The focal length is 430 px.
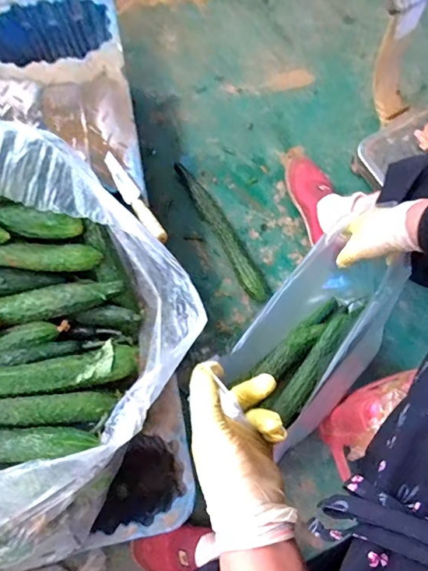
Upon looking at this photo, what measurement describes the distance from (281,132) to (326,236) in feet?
1.58

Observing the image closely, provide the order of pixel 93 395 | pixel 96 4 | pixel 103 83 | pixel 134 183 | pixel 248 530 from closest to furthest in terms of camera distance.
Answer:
pixel 248 530
pixel 93 395
pixel 134 183
pixel 103 83
pixel 96 4

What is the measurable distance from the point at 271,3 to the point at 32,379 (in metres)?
1.05

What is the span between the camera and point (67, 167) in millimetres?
566

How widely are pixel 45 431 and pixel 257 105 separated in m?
0.84

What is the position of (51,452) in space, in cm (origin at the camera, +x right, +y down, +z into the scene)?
(-17.4, 18.3, 46.0)

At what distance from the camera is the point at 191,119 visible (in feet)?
3.44

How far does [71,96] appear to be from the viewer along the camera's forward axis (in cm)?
88.4

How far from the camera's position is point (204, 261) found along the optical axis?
2.975 ft

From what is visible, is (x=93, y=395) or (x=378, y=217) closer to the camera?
(x=93, y=395)

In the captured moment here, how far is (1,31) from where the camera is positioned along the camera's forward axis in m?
0.98

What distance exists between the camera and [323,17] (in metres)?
1.13

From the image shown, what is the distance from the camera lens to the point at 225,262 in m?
0.90

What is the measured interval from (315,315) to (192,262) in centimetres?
26.9

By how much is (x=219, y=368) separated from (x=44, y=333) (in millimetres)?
283

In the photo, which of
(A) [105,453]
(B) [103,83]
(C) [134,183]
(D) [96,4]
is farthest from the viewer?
(D) [96,4]

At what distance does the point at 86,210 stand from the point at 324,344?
1.311 feet

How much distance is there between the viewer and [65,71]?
2.956 ft

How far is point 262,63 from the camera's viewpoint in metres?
1.10

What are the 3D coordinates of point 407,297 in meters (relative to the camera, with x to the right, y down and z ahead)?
(0.385, 0.028, 0.835)

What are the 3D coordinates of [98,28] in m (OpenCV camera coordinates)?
(-0.221, -0.493, 1.006)

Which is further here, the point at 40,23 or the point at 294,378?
the point at 40,23

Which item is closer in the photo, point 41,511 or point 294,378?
point 41,511
